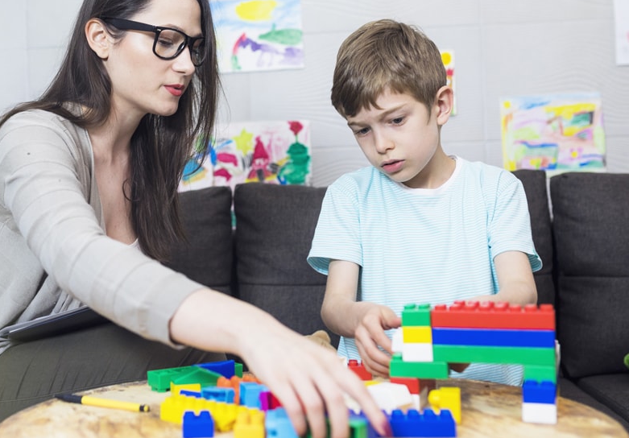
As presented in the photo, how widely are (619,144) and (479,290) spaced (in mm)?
1232

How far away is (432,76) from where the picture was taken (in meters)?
1.53

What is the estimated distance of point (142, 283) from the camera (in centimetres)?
86

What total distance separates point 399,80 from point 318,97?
107cm

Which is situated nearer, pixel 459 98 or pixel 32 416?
pixel 32 416

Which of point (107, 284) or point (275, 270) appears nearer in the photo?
point (107, 284)

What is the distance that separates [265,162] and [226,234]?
40cm

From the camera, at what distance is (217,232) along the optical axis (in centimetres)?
215

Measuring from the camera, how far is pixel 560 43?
2485 millimetres

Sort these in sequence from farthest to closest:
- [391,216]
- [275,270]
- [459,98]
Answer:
[459,98], [275,270], [391,216]

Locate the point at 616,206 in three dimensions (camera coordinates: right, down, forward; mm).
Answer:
(836, -34, 2076)

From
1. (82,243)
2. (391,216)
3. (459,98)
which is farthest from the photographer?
(459,98)

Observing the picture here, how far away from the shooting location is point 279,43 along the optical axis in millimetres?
2507

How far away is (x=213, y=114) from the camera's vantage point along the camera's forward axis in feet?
5.71

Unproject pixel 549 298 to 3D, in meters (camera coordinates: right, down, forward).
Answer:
(0.66, 0.22, 2.09)

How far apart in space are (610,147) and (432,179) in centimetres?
113

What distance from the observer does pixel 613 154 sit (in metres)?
2.47

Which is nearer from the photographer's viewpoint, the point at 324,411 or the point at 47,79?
the point at 324,411

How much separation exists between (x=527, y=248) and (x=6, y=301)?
1.00 metres

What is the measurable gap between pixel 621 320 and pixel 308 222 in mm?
887

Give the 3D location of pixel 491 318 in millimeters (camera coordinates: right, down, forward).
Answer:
(213, 120, 895)

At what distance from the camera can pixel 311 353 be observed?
2.55 ft

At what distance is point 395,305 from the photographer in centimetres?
156
